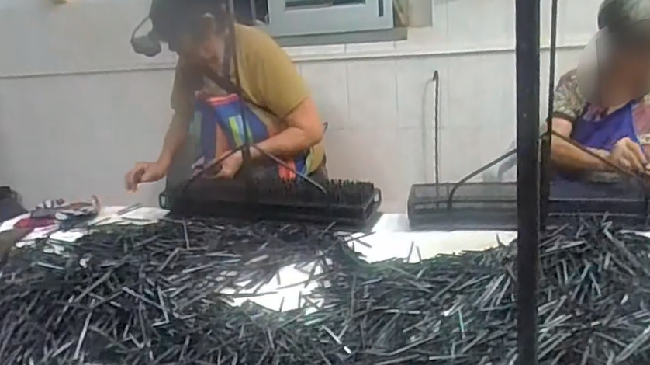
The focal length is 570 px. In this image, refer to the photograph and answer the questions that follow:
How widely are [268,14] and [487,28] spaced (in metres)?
0.782

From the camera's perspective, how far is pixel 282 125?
1.576m

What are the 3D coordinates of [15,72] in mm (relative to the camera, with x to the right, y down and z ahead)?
(-1375, -488, 2529)

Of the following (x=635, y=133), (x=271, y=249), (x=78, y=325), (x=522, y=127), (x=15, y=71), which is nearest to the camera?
(x=522, y=127)

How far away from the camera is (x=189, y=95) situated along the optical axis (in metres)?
1.636

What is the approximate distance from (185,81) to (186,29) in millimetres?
148

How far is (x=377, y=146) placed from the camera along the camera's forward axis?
212.0 cm

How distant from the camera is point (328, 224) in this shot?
1369 mm

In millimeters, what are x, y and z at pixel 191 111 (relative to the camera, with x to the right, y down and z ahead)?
(-386, -206, 1648)

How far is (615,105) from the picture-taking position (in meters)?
1.419

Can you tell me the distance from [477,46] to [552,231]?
956 mm

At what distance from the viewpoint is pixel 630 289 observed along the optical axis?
91.7 centimetres

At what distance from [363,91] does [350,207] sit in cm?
80.9

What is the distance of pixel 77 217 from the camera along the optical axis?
1553 millimetres

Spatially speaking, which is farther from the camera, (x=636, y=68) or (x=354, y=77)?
(x=354, y=77)

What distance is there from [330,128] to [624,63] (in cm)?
111.3

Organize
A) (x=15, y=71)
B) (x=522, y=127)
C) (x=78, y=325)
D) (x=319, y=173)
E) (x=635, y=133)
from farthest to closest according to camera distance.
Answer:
(x=15, y=71), (x=319, y=173), (x=635, y=133), (x=78, y=325), (x=522, y=127)

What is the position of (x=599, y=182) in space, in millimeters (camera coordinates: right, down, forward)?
(689, 1, 1427)

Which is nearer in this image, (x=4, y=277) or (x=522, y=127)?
(x=522, y=127)

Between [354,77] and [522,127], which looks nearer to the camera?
[522,127]

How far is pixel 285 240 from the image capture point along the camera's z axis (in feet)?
4.345

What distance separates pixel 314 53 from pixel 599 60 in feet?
3.463

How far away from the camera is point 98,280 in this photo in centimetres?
84.5
